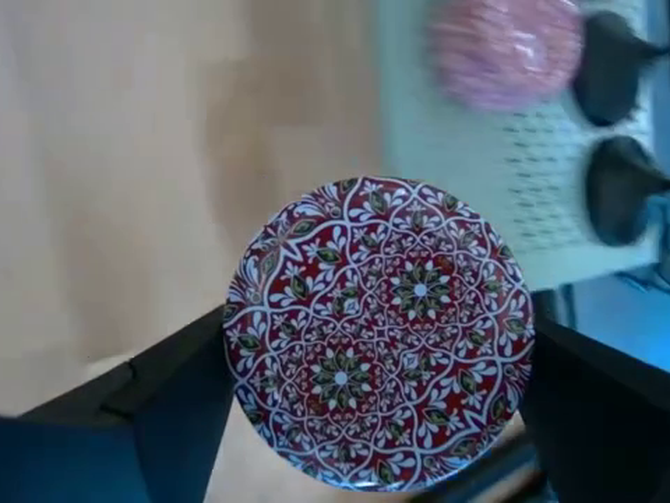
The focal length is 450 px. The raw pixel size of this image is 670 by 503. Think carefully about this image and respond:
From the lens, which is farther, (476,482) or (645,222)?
(476,482)

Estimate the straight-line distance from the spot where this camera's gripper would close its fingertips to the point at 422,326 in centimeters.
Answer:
2.2

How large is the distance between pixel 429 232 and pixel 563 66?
0.511ft

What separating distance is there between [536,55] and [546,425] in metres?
0.163

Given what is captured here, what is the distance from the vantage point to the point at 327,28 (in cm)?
33.8

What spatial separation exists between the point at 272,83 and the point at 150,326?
7.19 inches

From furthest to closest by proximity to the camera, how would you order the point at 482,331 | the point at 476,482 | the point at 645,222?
the point at 476,482 > the point at 645,222 > the point at 482,331

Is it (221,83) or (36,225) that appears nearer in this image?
(36,225)

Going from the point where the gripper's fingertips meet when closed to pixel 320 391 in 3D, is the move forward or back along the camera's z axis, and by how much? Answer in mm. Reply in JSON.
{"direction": "back", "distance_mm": 19}

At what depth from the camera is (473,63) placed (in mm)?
196

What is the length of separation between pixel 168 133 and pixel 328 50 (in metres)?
0.138

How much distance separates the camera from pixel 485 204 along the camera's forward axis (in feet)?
0.760

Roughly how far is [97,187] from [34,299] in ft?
0.233

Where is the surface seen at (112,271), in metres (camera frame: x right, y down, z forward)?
(-0.132, 0.012, 0.268)

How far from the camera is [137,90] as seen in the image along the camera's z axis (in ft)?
0.900

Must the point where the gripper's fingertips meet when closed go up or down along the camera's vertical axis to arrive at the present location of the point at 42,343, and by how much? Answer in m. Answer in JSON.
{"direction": "down", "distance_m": 0.033}

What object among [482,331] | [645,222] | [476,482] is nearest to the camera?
[482,331]

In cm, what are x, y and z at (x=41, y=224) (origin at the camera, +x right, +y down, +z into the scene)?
(-16.4, -1.5, 25.0)

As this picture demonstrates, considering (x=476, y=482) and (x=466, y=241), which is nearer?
(x=466, y=241)

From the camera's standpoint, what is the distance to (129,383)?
0.067 metres

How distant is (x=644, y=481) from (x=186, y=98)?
294 millimetres

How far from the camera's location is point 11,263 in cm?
24.4

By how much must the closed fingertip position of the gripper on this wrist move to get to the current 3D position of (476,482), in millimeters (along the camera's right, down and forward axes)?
(114, 185, 287)

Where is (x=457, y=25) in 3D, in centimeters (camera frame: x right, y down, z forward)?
(5.3, -9.8, 19.5)

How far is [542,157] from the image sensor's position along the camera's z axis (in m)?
0.253

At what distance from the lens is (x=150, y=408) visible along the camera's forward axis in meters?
0.062

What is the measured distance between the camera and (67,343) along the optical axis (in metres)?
0.257
